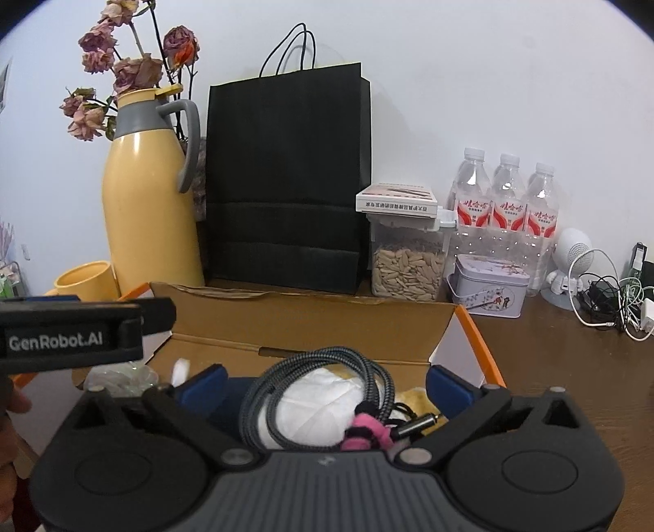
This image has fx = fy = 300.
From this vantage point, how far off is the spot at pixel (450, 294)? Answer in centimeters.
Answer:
Roughly 44.1 cm.
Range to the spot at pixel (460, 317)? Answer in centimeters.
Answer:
24.8 cm.
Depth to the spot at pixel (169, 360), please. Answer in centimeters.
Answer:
Depth: 28.9 cm.
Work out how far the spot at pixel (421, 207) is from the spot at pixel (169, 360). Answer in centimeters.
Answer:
roughly 33.1 cm
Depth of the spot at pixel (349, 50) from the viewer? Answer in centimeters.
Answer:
The spot at pixel (349, 50) sits about 39.2 cm away.
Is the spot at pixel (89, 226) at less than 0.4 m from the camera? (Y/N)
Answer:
N.
